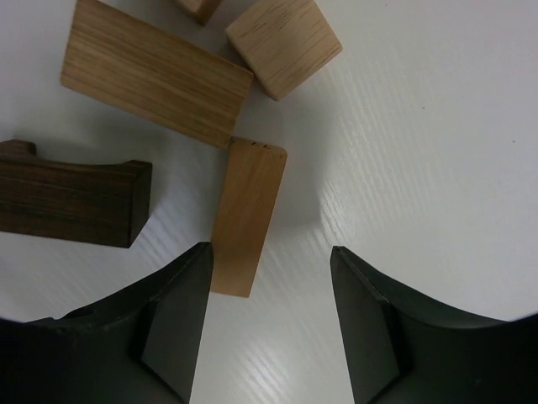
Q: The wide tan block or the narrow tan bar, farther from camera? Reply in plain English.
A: That's the narrow tan bar.
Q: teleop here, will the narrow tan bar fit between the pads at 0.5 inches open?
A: No
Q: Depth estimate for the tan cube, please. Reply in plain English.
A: 4 inches, roughly.
